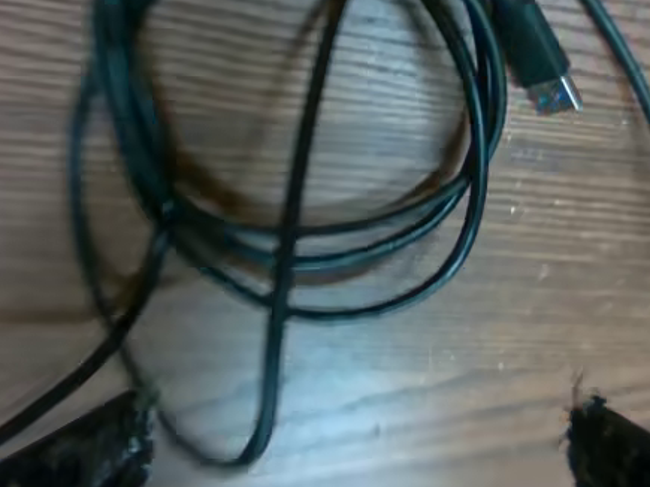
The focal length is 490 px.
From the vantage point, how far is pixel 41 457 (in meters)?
0.068

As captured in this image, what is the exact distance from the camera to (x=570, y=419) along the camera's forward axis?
200 millimetres

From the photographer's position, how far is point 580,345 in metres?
0.188

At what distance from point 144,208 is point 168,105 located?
34 millimetres

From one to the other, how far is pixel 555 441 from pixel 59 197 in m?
0.215

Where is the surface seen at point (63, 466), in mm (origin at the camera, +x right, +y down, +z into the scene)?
(-37, 31, 71)

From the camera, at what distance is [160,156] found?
0.155 meters

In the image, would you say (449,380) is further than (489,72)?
Yes

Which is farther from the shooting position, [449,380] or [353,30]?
[449,380]

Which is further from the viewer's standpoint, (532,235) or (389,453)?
(389,453)

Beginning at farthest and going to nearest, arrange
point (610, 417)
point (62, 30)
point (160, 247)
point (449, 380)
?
point (449, 380)
point (160, 247)
point (62, 30)
point (610, 417)

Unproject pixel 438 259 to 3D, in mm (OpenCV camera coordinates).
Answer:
(41, 6, 172)

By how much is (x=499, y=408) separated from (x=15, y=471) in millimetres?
177

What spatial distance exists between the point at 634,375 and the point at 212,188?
0.186m

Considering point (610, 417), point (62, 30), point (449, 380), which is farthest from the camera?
point (449, 380)

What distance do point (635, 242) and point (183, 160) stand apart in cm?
16.5

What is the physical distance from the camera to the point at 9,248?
0.165m

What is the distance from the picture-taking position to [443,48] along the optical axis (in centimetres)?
15.0

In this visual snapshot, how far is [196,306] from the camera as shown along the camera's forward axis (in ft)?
0.571

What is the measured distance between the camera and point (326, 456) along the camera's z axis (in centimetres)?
19.8

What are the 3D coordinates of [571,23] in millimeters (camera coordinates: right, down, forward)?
(79, -71, 148)

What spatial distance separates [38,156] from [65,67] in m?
0.028

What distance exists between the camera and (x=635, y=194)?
0.168 meters
